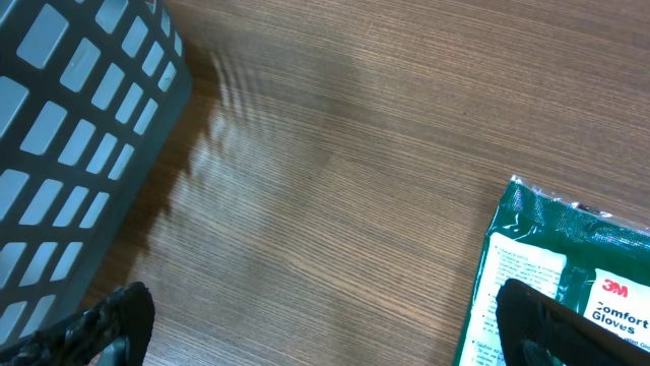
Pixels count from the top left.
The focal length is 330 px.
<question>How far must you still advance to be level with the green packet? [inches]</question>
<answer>4.8 inches</answer>
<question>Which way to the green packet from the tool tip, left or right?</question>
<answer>right</answer>
